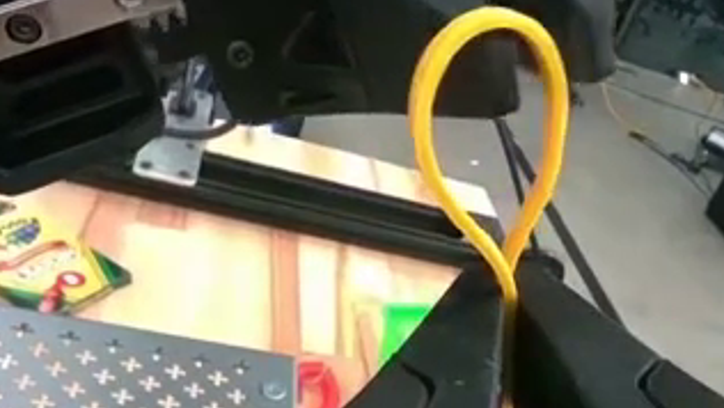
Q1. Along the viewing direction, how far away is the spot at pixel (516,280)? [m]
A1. 0.097 m.

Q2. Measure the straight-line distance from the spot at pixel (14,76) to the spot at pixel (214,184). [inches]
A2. 20.0 in.

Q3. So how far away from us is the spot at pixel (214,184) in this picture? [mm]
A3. 662 mm.

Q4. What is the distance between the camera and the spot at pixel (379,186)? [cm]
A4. 77.4 cm.

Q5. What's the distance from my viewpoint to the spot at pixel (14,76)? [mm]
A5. 156 mm.

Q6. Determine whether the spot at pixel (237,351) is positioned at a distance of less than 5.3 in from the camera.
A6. No.

